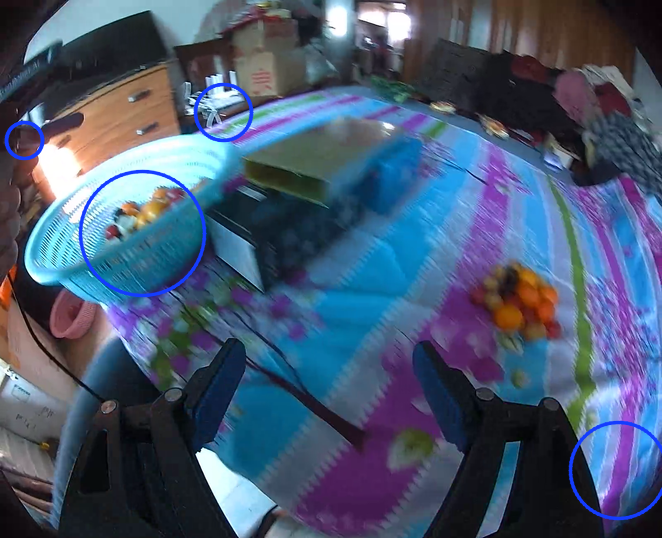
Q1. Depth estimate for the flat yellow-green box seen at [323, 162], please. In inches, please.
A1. 9.9

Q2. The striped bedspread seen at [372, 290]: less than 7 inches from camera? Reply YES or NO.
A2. NO

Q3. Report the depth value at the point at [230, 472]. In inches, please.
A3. 6.4

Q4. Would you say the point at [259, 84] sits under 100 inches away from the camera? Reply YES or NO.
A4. YES

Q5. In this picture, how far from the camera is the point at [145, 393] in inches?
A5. 7.6

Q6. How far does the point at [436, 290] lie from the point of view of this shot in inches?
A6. 11.7

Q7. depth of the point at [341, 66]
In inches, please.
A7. 78.4

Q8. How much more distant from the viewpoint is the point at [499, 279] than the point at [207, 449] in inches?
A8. 5.1

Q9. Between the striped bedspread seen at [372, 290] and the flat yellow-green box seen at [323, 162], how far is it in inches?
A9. 6.0

